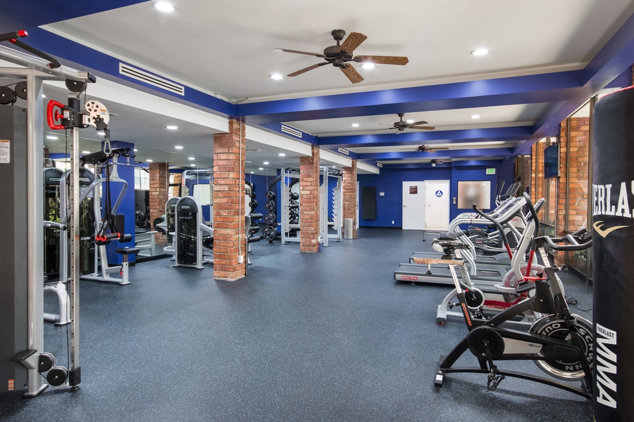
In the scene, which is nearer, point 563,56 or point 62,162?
point 563,56

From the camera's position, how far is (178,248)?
20.3 feet

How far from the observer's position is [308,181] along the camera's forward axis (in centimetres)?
794

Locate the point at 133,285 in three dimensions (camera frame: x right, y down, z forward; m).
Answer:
(-2.56, 1.04, 4.86)

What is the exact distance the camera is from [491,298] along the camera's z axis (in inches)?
144

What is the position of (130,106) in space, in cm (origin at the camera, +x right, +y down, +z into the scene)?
(-196, -110, 365)

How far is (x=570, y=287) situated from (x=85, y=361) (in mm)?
5563

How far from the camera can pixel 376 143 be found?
7.71m

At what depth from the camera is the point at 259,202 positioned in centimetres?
1255

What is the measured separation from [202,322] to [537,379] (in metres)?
2.81

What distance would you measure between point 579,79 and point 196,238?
5.66 m

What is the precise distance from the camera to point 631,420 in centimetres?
127

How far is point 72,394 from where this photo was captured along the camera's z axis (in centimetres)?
217

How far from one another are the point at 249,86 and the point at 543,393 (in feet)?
13.4

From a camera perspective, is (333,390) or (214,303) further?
(214,303)

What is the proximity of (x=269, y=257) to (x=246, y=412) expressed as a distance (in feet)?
17.3

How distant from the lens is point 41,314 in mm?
2193

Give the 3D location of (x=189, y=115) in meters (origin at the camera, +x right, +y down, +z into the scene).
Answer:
(-1.61, -1.21, 4.40)

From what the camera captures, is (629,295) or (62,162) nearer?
(629,295)

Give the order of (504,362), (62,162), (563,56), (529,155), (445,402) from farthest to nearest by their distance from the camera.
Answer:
(529,155), (62,162), (563,56), (504,362), (445,402)

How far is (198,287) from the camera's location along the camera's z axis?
4.74 m

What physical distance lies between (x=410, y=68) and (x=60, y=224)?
4.43 m

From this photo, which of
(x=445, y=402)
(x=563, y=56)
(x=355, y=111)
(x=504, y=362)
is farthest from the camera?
(x=355, y=111)
